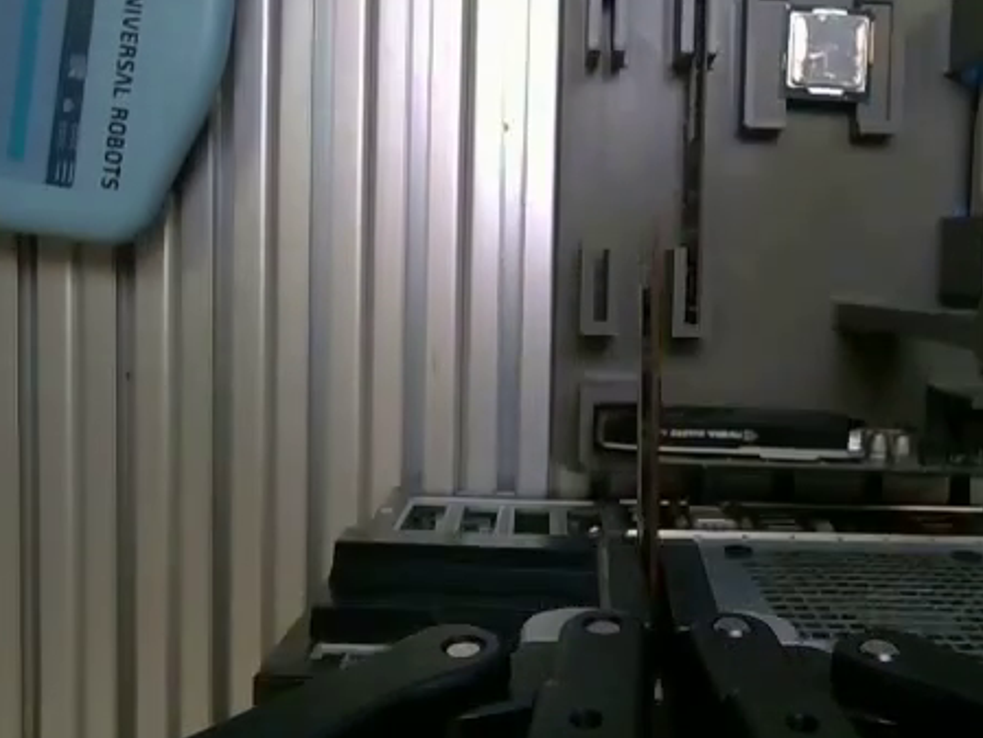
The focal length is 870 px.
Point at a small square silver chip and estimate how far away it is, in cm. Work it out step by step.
Position in the image: (830, 40)
Opposite edges: (828, 9), (828, 97)
Span in the image = 97 - 9 = 88 px
Physical span ~ 3.4 cm
Distance from the camera = focal length * physical span / span in the image = 870 * 3.4 / 88 = 33.6 cm
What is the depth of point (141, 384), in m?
0.359
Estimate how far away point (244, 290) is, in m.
0.358
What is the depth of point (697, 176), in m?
0.347
